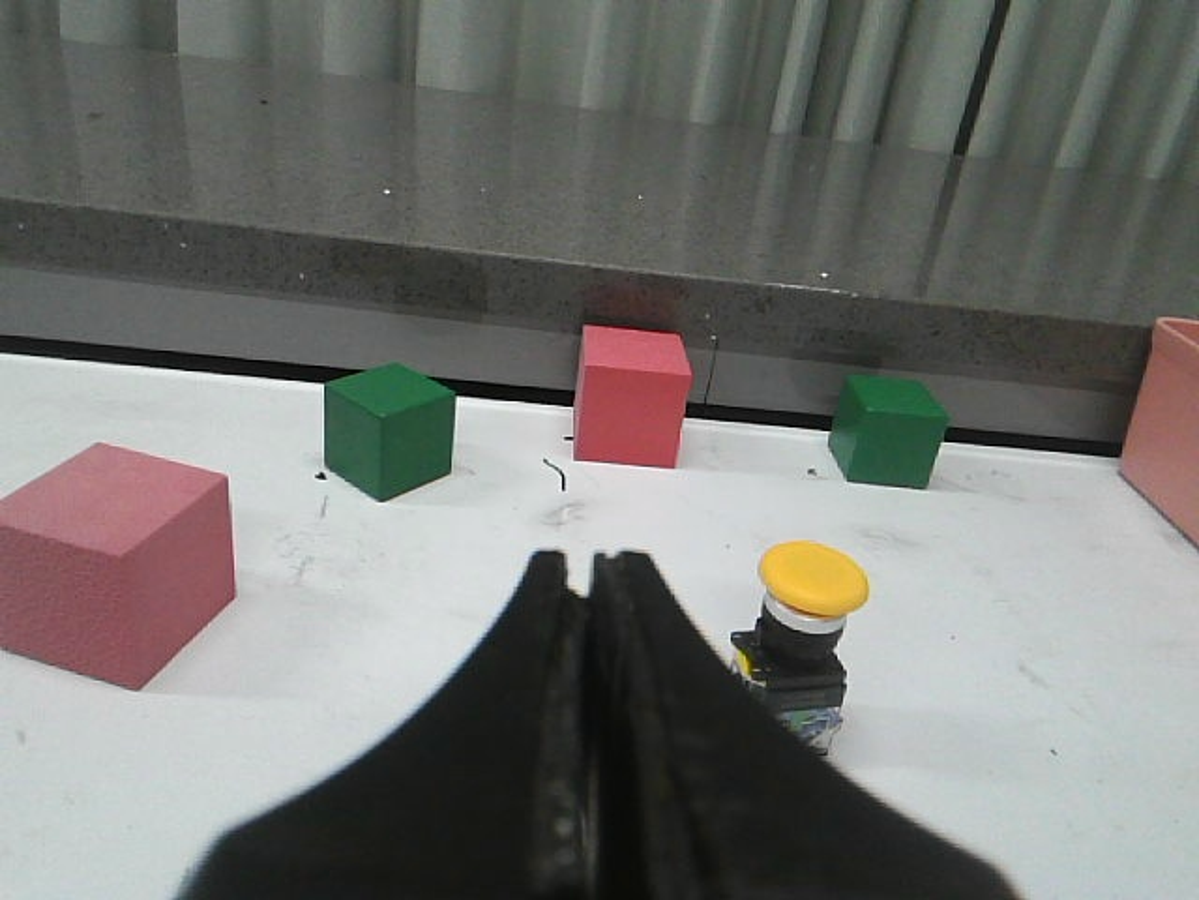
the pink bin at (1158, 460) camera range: 55 cm
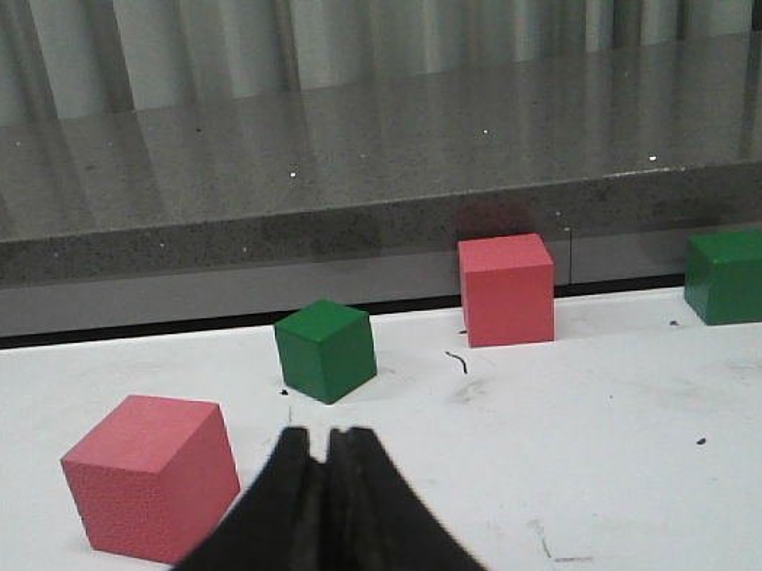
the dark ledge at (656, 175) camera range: 52 cm
